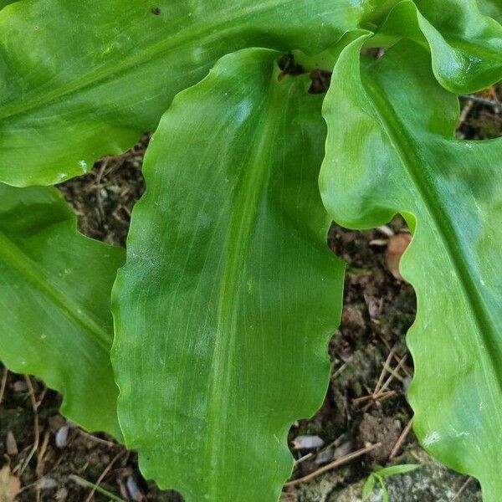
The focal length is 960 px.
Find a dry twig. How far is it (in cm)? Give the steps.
Pixel: (334, 464)
Endpoints: (284, 485), (380, 443)
Size in the image = √((380 - 284)² + (485 - 443)²) = 105 px
Real size ≈ 5.9 cm
Distance = focal length · real size / size in the image = 960 · 5.9 / 105 = 53.9 cm
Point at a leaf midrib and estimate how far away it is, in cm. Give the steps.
Pixel: (235, 266)
Endpoints: (212, 497), (272, 79)
Size in the image = √((272 - 212)² + (497 - 79)²) = 422 px
Real size ≈ 19.6 cm
Distance = focal length · real size / size in the image = 960 · 19.6 / 422 = 44.6 cm
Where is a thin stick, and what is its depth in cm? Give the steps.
Pixel: (34, 423)
Endpoints: (20, 475), (28, 376)
Size in the image = √((28 - 20)² + (475 - 376)²) = 99 px
Real size ≈ 5.6 cm
Distance = focal length · real size / size in the image = 960 · 5.6 / 99 = 54.3 cm
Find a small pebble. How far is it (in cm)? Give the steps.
Pixel: (307, 443)
Endpoints: (293, 443), (323, 442)
Size in the image = √((323 - 293)² + (443 - 442)²) = 30 px
Real size ≈ 1.7 cm
Distance = focal length · real size / size in the image = 960 · 1.7 / 30 = 54.4 cm
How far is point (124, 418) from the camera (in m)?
0.442
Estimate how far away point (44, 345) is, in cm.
47.7
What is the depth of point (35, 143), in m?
0.452
